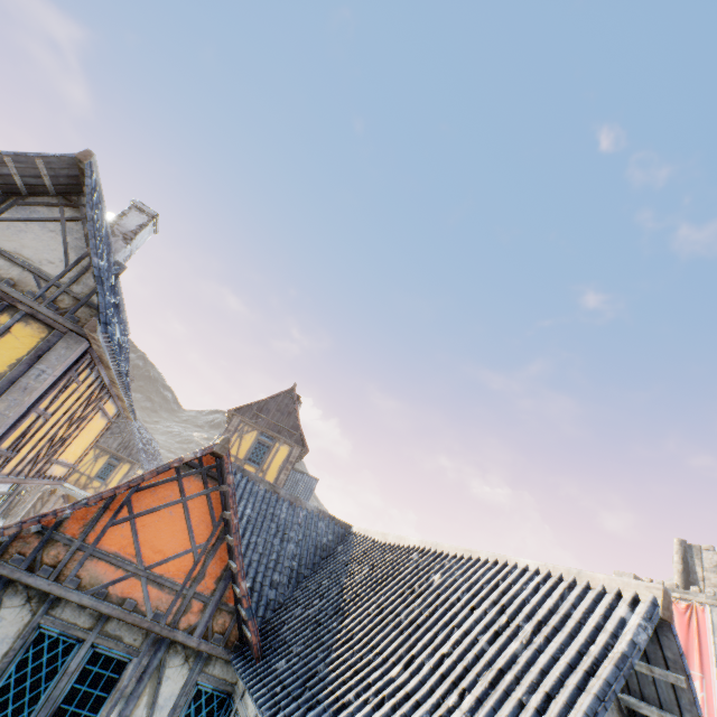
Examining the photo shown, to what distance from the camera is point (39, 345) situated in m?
6.91

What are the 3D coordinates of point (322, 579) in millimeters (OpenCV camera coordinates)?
(-800, 4863, 7879)

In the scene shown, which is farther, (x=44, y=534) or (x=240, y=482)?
(x=240, y=482)

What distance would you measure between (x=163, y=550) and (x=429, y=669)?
468cm

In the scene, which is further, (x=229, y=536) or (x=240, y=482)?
(x=240, y=482)

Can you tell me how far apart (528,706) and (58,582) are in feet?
21.5

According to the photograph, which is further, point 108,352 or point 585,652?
point 108,352

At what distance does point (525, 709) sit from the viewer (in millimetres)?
3369

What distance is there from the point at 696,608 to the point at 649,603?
3488 cm

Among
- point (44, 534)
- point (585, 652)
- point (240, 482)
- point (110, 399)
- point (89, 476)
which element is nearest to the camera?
point (585, 652)

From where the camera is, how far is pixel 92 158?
7.36 metres

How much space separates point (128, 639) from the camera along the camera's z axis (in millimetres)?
6059

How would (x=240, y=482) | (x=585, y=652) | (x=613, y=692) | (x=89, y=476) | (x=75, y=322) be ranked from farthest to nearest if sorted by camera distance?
(x=89, y=476) → (x=240, y=482) → (x=75, y=322) → (x=585, y=652) → (x=613, y=692)

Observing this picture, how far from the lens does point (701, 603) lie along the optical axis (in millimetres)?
26312

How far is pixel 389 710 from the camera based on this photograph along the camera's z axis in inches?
154

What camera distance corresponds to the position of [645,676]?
4.12 m

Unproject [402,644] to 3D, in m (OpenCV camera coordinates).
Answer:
(0.60, 3.90, 4.89)

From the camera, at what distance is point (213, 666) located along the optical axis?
6.44 m

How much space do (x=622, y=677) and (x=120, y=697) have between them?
283 inches

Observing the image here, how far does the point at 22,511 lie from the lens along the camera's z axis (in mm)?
20453

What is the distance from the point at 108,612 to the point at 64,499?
24.4 metres

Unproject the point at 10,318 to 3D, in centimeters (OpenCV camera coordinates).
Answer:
(-666, -76, 687)

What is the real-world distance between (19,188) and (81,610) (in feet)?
26.7
